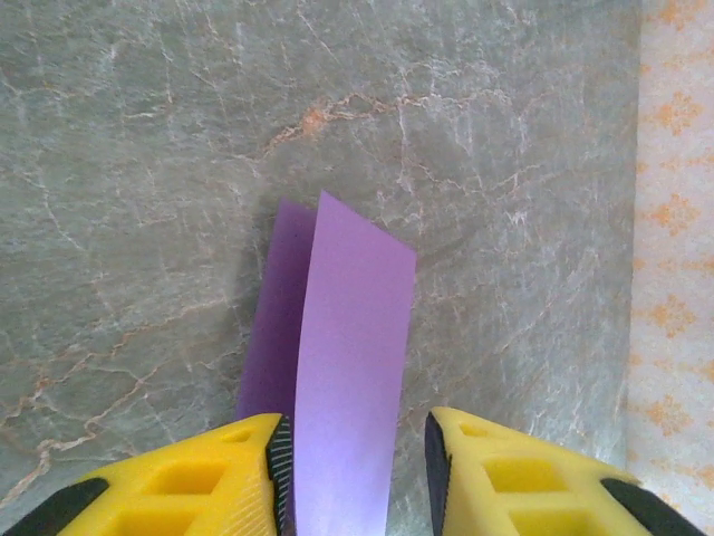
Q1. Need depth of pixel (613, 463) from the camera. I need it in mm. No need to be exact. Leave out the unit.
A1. 556

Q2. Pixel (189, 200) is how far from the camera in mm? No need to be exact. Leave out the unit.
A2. 154

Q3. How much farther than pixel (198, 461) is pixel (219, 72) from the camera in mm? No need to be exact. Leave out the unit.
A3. 87

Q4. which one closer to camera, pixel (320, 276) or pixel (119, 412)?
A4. pixel (119, 412)

